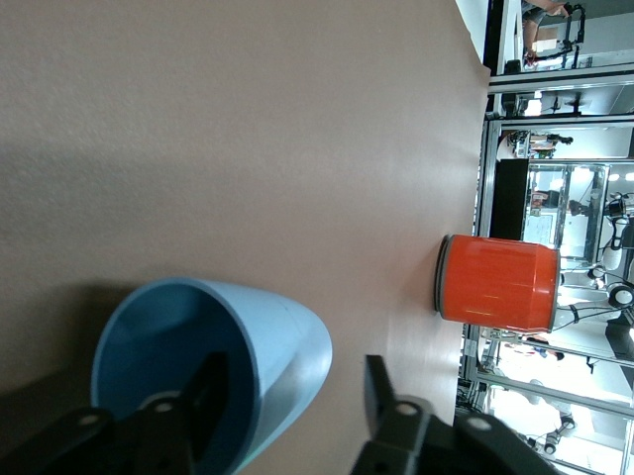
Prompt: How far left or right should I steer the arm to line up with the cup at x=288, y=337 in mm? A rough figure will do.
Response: 3 to the left

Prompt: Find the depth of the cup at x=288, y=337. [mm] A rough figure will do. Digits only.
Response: 159

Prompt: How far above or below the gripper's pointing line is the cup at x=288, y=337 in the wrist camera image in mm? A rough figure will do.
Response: 23 up

